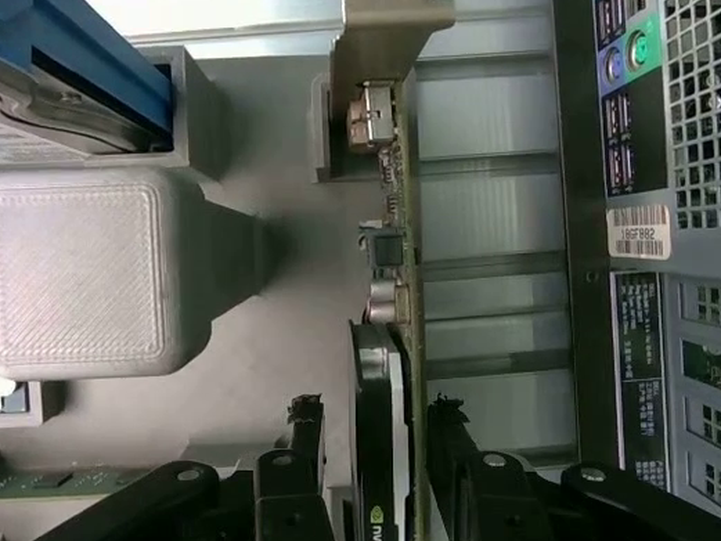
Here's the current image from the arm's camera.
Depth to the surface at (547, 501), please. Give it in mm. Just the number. 100
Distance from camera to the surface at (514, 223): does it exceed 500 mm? Nope.
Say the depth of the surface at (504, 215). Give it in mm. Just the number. 218
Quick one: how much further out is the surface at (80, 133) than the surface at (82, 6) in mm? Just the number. 33
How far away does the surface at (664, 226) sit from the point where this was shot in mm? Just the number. 169
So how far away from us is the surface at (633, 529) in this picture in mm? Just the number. 89
